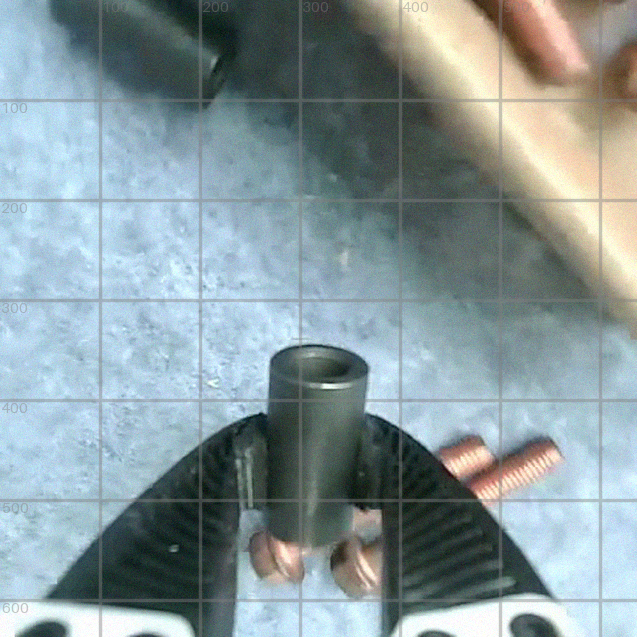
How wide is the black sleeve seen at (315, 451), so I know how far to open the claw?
0.018 m
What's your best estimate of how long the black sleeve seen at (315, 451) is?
0.039 m
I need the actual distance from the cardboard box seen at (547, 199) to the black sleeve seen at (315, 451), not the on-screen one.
0.059 m
